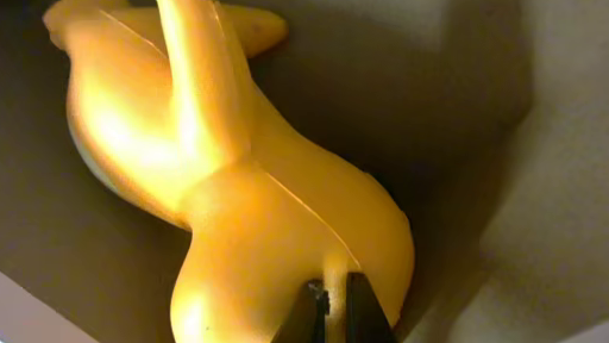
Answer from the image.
Find the distance between the surface at x=293, y=33 and the camera. Answer: 5.7 inches
Along the viewing direction, how far away is the surface at x=516, y=316? Answer: 3.2 inches
For this image, determine the depth of the surface at x=54, y=241. Answer: 4.5 inches
Please report the distance between the lens and the surface at x=445, y=136. Answer: 5.7 inches
What depth would a depth sensor at the camera report for the surface at x=315, y=205? Answer: 3.6 inches
